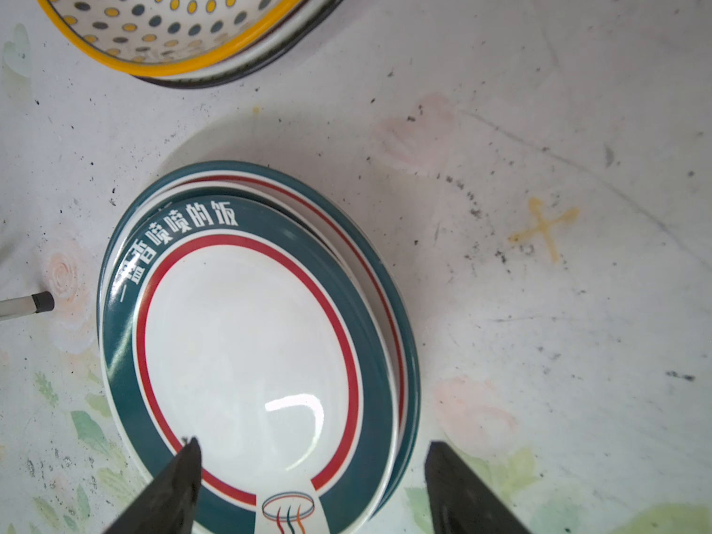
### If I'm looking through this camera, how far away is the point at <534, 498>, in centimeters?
Approximately 16.3 cm.

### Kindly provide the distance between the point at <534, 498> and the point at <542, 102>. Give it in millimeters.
I'd say 169 mm.

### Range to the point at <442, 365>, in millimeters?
Its depth is about 166 mm.

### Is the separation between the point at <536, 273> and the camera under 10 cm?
no

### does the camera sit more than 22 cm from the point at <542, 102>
no

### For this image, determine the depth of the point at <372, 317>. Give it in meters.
That's 0.131 m.

